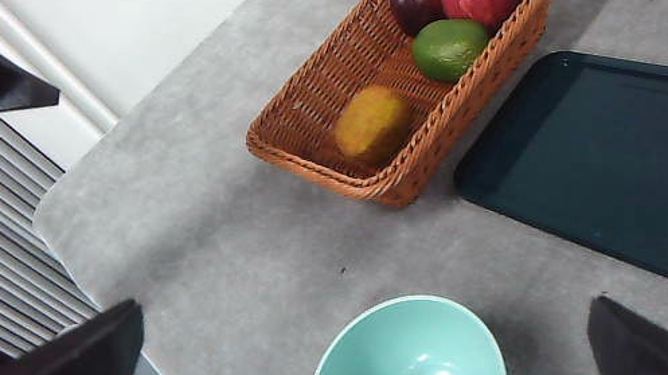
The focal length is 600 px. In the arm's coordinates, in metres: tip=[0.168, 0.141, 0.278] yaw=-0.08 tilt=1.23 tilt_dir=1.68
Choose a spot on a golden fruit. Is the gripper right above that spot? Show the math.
Golden fruit: pixel (375, 124)
Going straight down, the gripper lands: below the image
Gap right in the image ≈ -0.089 m
Gap up in the image ≈ 0.316 m
Image right, in the arm's axes = (cos(yaw), sin(yaw)) = (cos(-0.08), sin(-0.08)) = (0.997, -0.080)
Image up, in the arm's axes = (-sin(yaw), cos(yaw)) = (0.080, 0.997)
Move = gap right * image right + gap up * image up = -0.089 * (0.997, -0.080) + 0.316 * (0.080, 0.997) = (-0.063, 0.322) m
Goal = tip + move = (0.168, 0.141) + (-0.063, 0.322) = (0.105, 0.463) m
Length of the move = sqrt((-0.063)^2 + 0.322^2) = 0.328 m
Lined up (within 0.02 m)? 0.328 >= 0.02, so no
